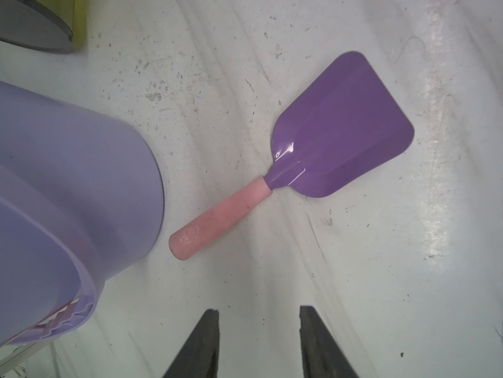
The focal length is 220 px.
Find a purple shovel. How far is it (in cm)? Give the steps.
Position in the image: (344, 127)
Endpoints: (169, 245), (388, 92)
Apparent size = √((388 - 169)² + (245 - 92)²) = 267 px
True size ≈ 20.0 cm
Depth = focal length × true size / apparent size = 220 × 20.0 / 267 = 16.5 cm
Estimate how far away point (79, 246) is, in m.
0.123
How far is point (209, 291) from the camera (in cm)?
21.6
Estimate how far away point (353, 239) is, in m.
0.167
